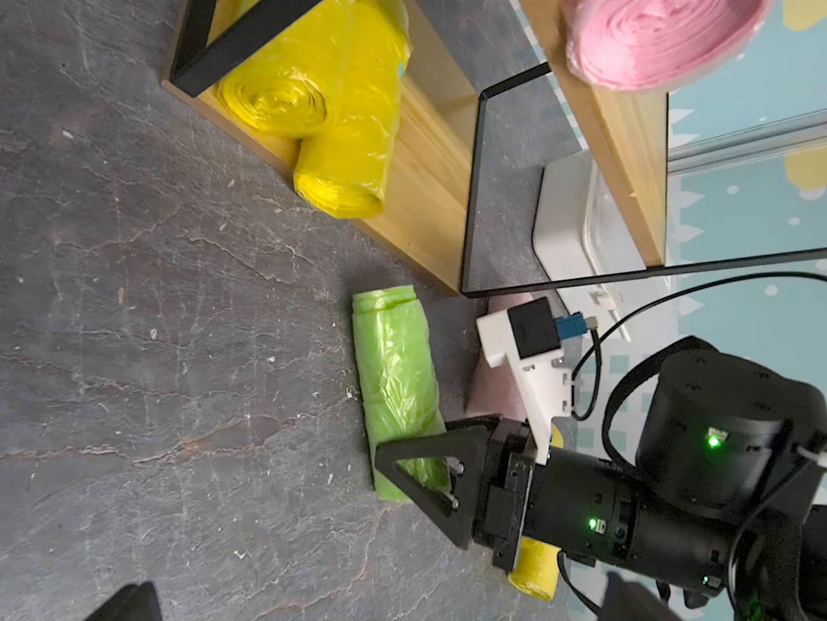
1. Would carrying the green roll at <397, 375> to the pale pink roll at <670, 7> move it farther from the camera or closer to the camera?
closer
2. If the robot moves its gripper to the left, does the gripper head away from the green roll at <397, 375>? Answer yes or no.
yes
3. Versus the green roll at <397, 375>, is the pale pink roll at <670, 7> further right or further left in the image?
right
4. Would moving the gripper ahead by 37 cm carry its fingertips past the yellow roll at <341, 169>? Answer yes or no.
yes
5. Tell me: which way should the gripper move sideways to avoid the yellow roll at <341, 169>, left or right?
right
